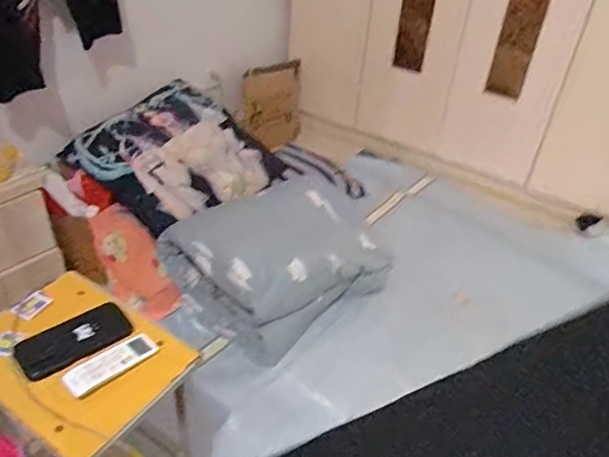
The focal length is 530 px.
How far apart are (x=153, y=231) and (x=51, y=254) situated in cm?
38.3

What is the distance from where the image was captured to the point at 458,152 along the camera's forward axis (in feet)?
7.679

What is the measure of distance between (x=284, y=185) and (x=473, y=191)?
1.067m

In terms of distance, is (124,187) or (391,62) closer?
(124,187)

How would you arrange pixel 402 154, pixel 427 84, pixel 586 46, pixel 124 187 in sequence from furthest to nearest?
pixel 402 154, pixel 427 84, pixel 586 46, pixel 124 187

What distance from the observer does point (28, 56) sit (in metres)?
1.397

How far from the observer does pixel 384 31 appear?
219.2 centimetres

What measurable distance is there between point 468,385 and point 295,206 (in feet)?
4.608

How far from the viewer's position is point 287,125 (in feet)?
7.820

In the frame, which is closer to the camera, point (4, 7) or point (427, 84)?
point (4, 7)

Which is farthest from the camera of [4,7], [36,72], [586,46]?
[586,46]

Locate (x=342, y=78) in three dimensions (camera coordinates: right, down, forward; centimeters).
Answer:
(17.3, -68.2, 241.6)

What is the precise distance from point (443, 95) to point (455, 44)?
22.4cm

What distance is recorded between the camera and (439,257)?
2.588 meters

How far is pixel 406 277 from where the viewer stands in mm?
2651

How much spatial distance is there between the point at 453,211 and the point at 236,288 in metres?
1.441

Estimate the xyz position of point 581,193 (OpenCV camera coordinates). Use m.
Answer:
(1.132, -0.142, 2.171)

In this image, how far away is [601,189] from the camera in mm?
2125

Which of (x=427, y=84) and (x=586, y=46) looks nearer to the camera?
(x=586, y=46)

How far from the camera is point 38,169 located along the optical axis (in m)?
1.288

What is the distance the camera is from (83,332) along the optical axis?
0.900 metres

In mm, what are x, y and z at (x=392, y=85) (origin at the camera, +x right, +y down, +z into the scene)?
(390, -633, 2346)

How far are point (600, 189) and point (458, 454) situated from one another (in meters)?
2.144
